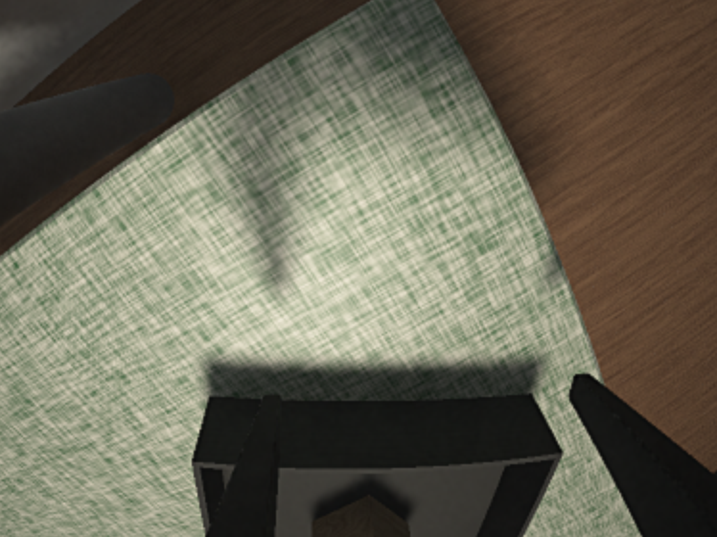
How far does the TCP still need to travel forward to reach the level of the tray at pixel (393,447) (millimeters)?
around 14mm
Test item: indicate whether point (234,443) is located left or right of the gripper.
left
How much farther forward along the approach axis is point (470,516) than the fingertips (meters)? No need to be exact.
around 0.04m
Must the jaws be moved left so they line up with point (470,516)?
no
